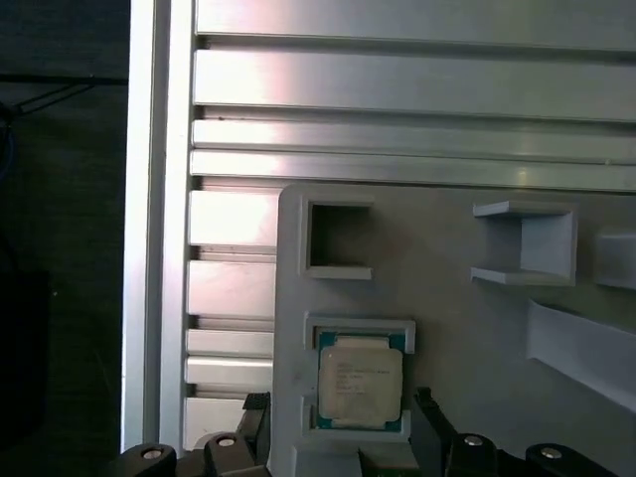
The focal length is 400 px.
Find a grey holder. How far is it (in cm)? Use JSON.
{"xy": [533, 234], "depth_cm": 20.5}
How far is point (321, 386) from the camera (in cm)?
20.5
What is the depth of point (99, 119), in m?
1.077
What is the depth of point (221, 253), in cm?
22.9
